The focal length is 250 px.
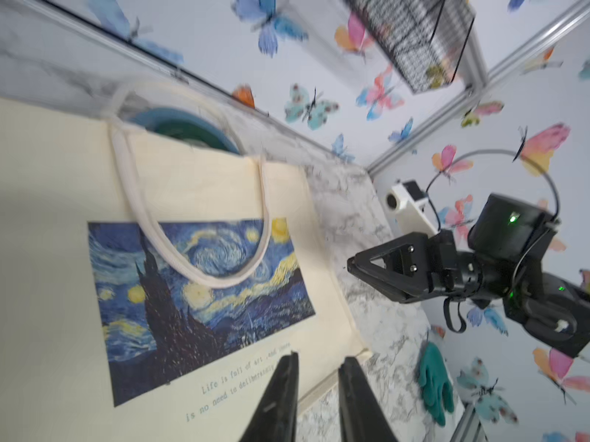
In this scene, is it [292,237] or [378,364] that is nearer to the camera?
[292,237]

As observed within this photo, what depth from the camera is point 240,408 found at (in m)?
0.225

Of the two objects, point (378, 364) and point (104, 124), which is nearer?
point (104, 124)

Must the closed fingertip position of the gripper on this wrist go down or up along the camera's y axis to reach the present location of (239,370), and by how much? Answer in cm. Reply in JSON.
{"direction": "down", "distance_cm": 8.0}

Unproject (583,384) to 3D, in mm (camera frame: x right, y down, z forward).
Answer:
(641, 339, 488)

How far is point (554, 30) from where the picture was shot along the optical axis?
1.760ft

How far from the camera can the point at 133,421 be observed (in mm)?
185

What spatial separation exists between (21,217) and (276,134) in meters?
0.439

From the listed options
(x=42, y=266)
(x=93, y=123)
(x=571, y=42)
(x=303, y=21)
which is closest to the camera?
(x=42, y=266)

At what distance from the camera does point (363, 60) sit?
0.539 metres

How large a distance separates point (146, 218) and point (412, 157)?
0.792m

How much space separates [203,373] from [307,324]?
0.130 meters

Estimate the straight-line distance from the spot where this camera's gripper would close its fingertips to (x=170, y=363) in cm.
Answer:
16.8

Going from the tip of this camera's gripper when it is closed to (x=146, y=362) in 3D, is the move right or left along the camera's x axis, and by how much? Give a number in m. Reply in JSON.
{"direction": "left", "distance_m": 0.123}

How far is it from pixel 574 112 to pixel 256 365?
0.823 m

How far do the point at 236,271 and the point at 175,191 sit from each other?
0.335ft

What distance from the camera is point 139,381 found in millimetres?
196

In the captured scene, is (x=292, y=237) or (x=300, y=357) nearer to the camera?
(x=300, y=357)

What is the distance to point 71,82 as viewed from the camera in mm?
322

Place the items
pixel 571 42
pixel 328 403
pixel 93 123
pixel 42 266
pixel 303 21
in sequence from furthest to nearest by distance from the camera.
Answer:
pixel 571 42 > pixel 303 21 > pixel 328 403 > pixel 93 123 > pixel 42 266

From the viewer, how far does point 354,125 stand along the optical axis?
0.700m

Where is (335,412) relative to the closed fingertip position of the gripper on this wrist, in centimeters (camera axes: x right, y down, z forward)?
(4.9, 20.0, 24.6)

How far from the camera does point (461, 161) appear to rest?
0.689m

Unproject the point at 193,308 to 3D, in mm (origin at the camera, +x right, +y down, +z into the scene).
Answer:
(-92, 76, 237)

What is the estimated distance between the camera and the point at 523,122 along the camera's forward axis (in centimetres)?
59.0

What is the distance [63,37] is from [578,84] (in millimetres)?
961

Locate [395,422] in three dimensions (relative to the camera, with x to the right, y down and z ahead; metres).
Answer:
(0.180, 0.336, 0.420)
